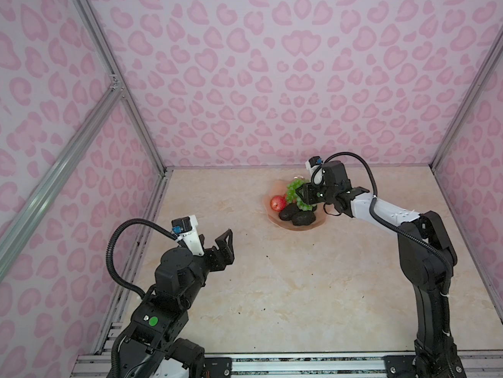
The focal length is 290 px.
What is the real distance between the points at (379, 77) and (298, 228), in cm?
58.4
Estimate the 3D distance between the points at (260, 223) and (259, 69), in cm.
53.2
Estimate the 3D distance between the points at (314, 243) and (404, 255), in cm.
44.1
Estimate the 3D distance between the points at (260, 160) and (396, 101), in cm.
57.9
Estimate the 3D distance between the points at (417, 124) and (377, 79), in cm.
27.2
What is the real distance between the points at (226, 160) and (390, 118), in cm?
68.8
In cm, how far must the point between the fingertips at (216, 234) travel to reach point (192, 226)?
11.5
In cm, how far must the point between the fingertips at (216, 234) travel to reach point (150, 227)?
20.1
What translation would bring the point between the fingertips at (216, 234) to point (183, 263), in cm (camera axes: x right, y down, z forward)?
-1.1, 2.2, -21.3
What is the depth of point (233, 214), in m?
1.088
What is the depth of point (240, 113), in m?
1.071
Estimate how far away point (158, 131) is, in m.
1.126
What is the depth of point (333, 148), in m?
1.199
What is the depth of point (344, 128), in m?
1.128
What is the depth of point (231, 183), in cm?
119.4
